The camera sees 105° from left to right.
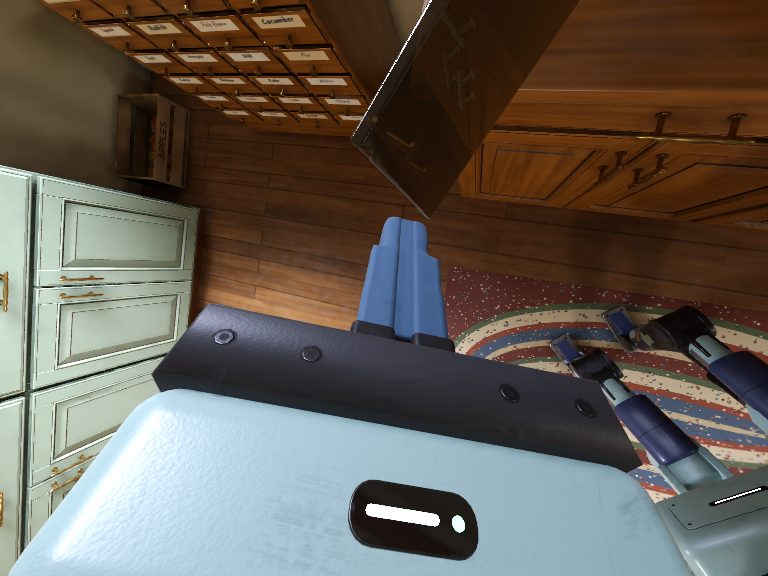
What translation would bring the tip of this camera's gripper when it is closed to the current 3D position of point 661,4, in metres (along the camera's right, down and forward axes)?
(0.278, -0.270, 0.155)

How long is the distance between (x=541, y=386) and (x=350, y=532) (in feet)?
0.165

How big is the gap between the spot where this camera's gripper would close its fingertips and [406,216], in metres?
1.154

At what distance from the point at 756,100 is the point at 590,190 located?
48.4 centimetres

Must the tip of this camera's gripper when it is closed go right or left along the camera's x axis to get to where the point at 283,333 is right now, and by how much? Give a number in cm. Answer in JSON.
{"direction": "left", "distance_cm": 3.0}

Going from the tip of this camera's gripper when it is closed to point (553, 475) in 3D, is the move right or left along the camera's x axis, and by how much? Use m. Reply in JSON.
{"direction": "right", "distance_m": 0.021}

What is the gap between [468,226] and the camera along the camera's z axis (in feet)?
3.922

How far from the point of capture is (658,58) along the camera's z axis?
311 mm

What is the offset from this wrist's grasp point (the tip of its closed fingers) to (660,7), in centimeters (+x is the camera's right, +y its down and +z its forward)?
(27.7, -26.7, 15.6)

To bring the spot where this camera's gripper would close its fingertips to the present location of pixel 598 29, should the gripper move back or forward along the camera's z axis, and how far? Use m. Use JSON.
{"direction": "forward", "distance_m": 0.172}

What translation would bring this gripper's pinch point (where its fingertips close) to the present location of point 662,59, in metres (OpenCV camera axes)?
(0.281, -0.215, 0.158)

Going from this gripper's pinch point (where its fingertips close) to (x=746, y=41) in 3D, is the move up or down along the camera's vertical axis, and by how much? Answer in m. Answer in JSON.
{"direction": "up", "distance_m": 0.218}

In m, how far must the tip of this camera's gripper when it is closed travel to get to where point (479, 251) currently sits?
1.109

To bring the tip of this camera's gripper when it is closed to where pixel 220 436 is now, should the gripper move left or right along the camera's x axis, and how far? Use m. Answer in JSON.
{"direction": "left", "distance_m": 0.034}

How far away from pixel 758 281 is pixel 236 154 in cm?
211.6

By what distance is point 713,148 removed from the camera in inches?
18.03

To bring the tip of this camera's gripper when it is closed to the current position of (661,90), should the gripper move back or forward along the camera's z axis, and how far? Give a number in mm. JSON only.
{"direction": "forward", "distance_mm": 161}

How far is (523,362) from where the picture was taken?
45.81 inches

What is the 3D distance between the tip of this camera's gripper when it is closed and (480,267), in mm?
1108

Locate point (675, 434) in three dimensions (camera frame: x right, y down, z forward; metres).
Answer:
(0.542, 0.272, 0.554)
